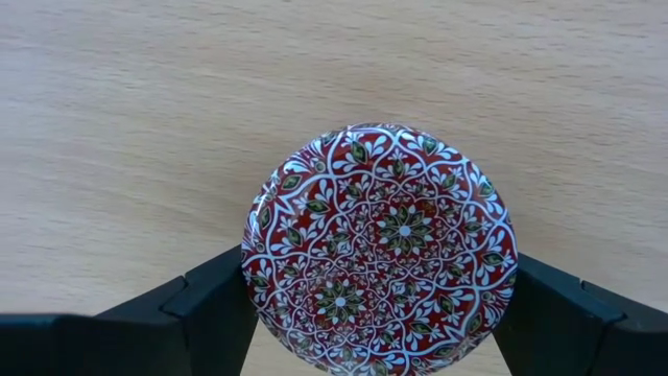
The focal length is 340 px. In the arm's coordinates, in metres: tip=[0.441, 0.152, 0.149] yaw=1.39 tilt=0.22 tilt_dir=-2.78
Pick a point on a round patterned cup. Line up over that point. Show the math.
Round patterned cup: pixel (381, 245)
Where the gripper would land: (368, 250)
Gap right in the picture ≈ 0.004 m
Gap up in the picture ≈ 0.014 m
Picture right, in the arm's axes = (cos(yaw), sin(yaw)) = (cos(1.39), sin(1.39)) = (0.180, 0.984)
Picture up, in the arm's axes = (-sin(yaw), cos(yaw)) = (-0.984, 0.180)
Move = gap right * picture right + gap up * picture up = 0.004 * (0.180, 0.984) + 0.014 * (-0.984, 0.180) = (-0.013, 0.006) m
New position = tip + move = (0.441, 0.152) + (-0.013, 0.006) = (0.428, 0.158) m
Distance to move = sqrt((-0.013)^2 + 0.006^2) = 0.014 m
Already lined up (within 0.02 m)? 0.014 < 0.02, so yes
